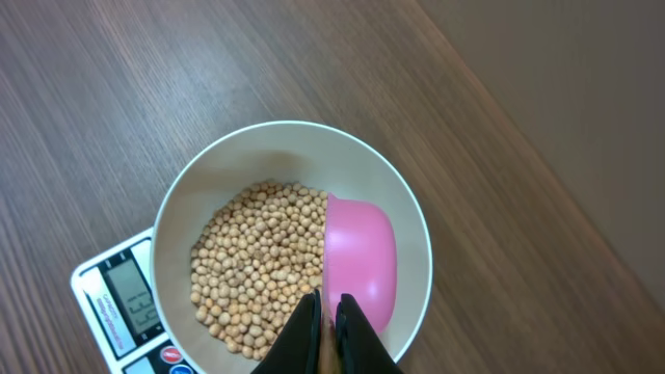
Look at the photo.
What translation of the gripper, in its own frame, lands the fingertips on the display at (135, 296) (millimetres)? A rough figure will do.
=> 141 left, 102 down, 114 forward
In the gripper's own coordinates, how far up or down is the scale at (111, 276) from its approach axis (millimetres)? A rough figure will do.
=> 90 down
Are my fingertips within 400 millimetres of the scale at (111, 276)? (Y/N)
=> Y
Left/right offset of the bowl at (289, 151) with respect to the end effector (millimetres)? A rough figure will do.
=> 30 left
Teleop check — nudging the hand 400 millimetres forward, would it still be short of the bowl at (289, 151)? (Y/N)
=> N
